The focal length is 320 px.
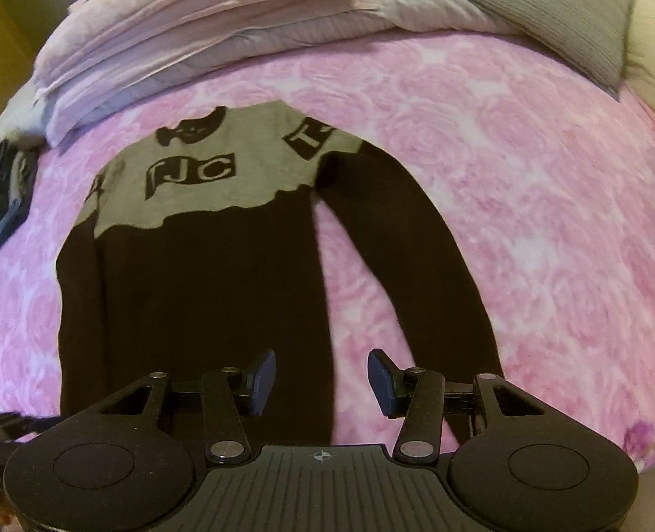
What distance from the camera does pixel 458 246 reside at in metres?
0.337

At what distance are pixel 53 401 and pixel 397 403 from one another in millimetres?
530

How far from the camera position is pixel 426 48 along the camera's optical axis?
492 millimetres

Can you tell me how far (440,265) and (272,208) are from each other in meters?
0.208

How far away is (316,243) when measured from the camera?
1.163ft

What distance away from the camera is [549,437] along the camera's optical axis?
0.167ft

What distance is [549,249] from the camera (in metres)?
0.320

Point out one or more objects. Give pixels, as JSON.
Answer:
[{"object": "grey pillow", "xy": [559, 36]}, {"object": "sweater", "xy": [201, 282]}]

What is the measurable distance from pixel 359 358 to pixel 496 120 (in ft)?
1.355

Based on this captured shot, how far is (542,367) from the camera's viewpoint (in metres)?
0.273

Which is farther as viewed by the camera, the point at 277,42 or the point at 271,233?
the point at 277,42

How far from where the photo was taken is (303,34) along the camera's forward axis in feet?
1.628

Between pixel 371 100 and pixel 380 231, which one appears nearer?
pixel 380 231

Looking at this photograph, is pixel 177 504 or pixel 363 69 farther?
pixel 363 69

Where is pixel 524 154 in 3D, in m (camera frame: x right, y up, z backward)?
(0.293, 0.167, -0.380)

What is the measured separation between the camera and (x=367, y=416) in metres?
0.281

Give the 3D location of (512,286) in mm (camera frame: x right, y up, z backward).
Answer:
(209, -20, -310)

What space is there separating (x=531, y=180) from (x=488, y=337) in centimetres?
24.0
